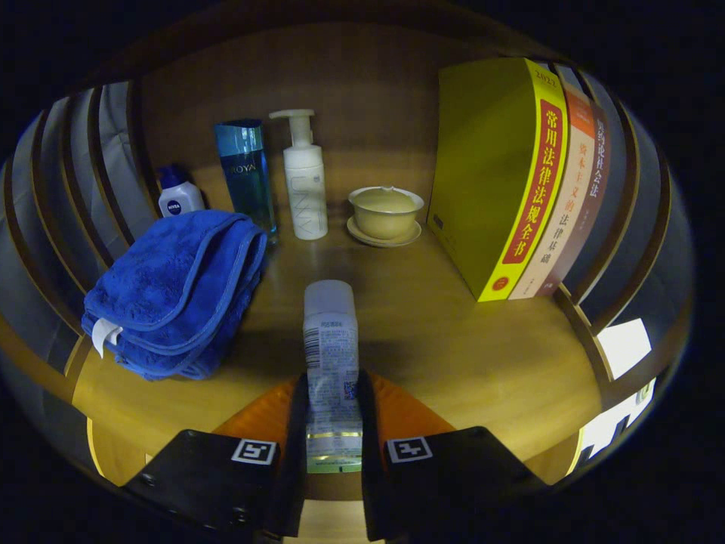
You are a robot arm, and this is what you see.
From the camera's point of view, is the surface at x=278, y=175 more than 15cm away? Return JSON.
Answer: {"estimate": true}
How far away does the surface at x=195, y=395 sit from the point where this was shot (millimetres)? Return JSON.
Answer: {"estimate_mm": 155}
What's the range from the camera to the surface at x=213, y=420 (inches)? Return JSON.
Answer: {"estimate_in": 5.5}
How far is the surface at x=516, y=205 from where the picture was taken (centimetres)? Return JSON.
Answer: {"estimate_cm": 16.6}
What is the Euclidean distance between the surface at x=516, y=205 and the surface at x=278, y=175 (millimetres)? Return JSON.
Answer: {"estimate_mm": 286}
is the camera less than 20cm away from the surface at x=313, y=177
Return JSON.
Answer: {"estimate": false}
